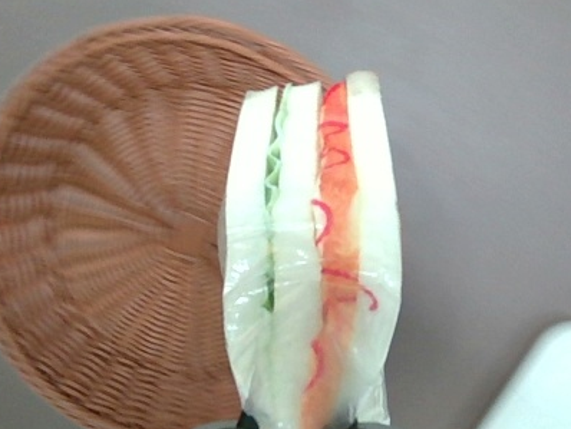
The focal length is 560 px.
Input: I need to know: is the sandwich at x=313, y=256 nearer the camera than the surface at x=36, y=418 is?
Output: yes
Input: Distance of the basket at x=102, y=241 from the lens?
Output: roughly 43.0 cm
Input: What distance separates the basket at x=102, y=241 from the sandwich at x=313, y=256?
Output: roughly 32.8 cm
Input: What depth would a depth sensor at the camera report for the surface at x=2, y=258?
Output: roughly 41.1 cm
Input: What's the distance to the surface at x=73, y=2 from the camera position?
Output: roughly 42.9 cm
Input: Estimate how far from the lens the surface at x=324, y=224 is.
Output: roughly 13.7 cm
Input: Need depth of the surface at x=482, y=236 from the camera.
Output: roughly 40.4 cm
